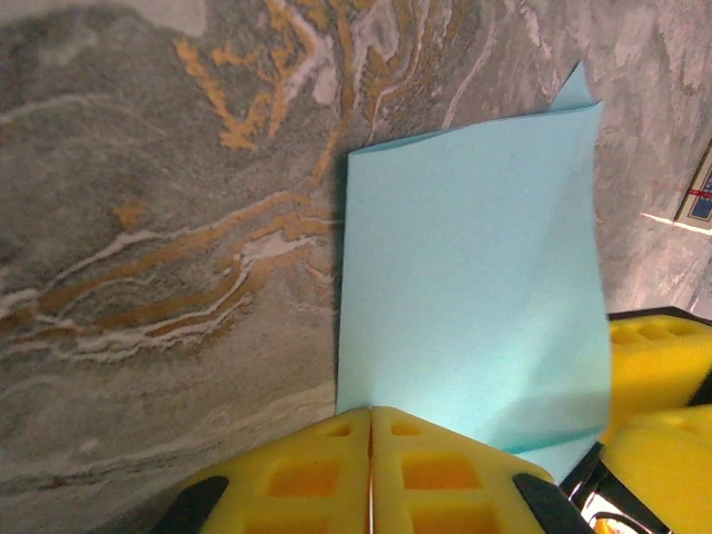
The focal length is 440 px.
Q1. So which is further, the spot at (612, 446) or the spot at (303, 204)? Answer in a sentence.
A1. Depth comparison of the spot at (612, 446) and the spot at (303, 204): the farther is the spot at (612, 446).

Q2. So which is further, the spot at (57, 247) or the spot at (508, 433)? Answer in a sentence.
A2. Depth comparison of the spot at (57, 247) and the spot at (508, 433): the farther is the spot at (508, 433).

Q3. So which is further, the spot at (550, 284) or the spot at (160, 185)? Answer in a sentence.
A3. Depth comparison of the spot at (550, 284) and the spot at (160, 185): the farther is the spot at (550, 284).

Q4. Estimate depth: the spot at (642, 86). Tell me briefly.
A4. The camera depth at the spot at (642, 86) is 13.6cm.

